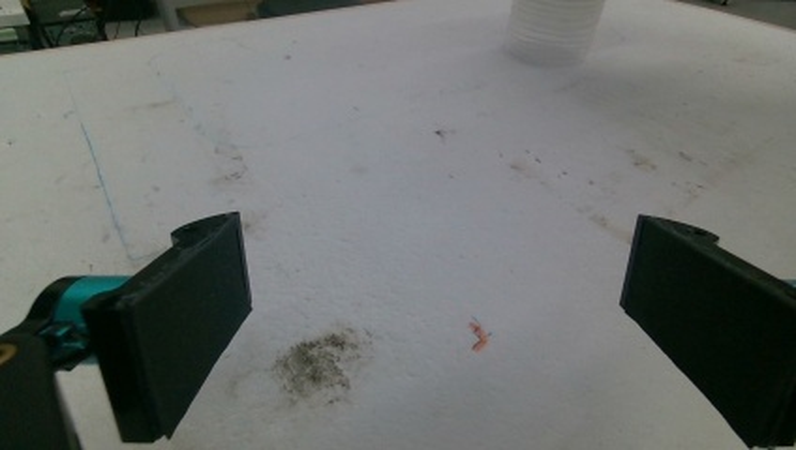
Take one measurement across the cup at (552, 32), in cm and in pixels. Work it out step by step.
True span ≈ 6.5 cm
Opposite edges: (509, 32), (594, 32)
Span in the image = 594 - 509 = 85 px
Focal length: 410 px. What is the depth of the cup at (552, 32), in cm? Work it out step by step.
Distance = focal length · true span / span in the image = 410 · 6.5 / 85 = 31.4 cm
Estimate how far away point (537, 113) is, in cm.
27.7
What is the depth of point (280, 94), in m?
0.273
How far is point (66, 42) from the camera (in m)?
1.183
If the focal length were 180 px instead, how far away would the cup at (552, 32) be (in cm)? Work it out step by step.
Distance = focal length · true span / span in the image = 180 · 6.5 / 85 = 13.8 cm
